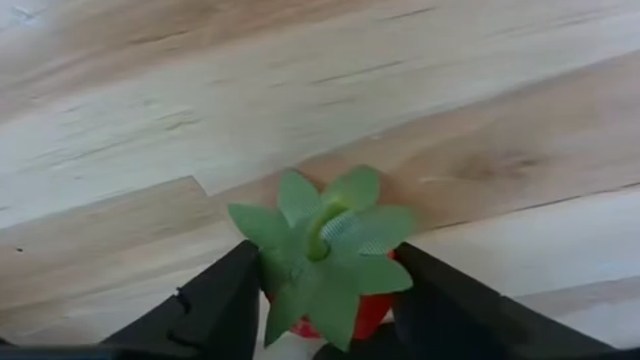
Which one is deeper in the image, the surface at (501,261) or the toy strawberry at (323,260)?

the surface at (501,261)

Looking at this photo, what's the depth of the surface at (484,334) in centimetres?

around 6.4 centimeters

Which of the surface at (300,81) and the surface at (387,306) is at the front, depth-wise?

the surface at (300,81)

What distance is there between the surface at (216,335) and the surface at (300,81) in centimetres?

around 4.6 centimeters

How far into the scene is the surface at (586,45), counting from the camera in centimetres?

around 7.9 centimeters

